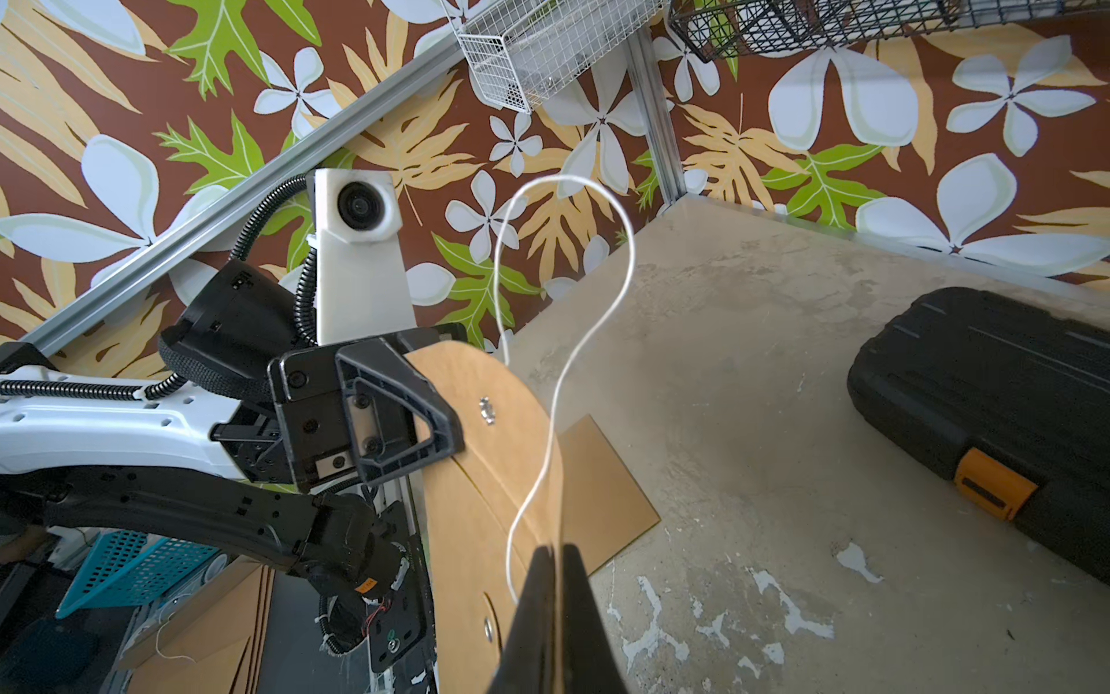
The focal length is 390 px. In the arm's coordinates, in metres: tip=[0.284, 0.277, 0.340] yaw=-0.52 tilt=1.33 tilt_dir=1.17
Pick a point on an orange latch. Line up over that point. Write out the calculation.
Orange latch: pixel (994, 483)
Where the gripper would land: below the picture
Offset right in the picture ≈ 0.225 m
Offset up in the picture ≈ 0.117 m
Picture right, in the arm's axes = (cos(yaw), sin(yaw)) = (cos(-0.52), sin(-0.52)) = (0.868, -0.497)
Picture up, in the arm's axes = (-sin(yaw), cos(yaw)) = (0.497, 0.868)
Move = offset right * picture right + offset up * picture up = 0.225 * (0.868, -0.497) + 0.117 * (0.497, 0.868) = (0.253, -0.010) m
Goal = tip + move = (0.284, 0.277) + (0.253, -0.010) = (0.537, 0.267) m
Distance to move = sqrt(0.253^2 + (-0.010)^2) = 0.253 m
Lined up already (within 0.02 m)? 0.253 >= 0.02, so no
